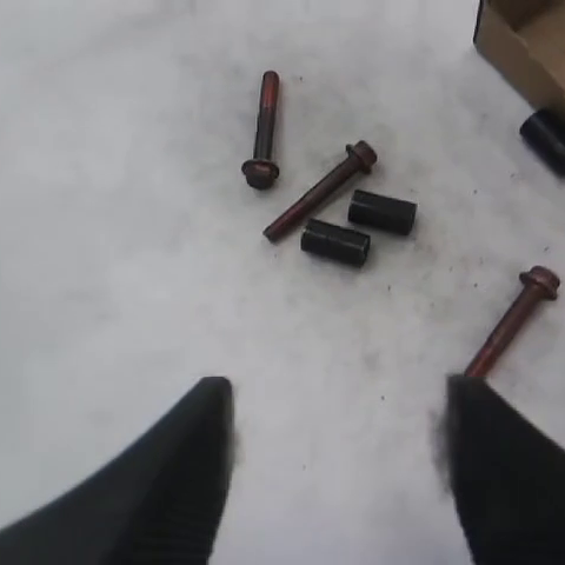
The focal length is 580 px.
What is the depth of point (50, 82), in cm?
36.0
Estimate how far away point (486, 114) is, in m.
0.328
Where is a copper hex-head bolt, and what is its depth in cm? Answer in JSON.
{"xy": [359, 159], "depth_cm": 31.1}
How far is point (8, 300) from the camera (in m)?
0.316
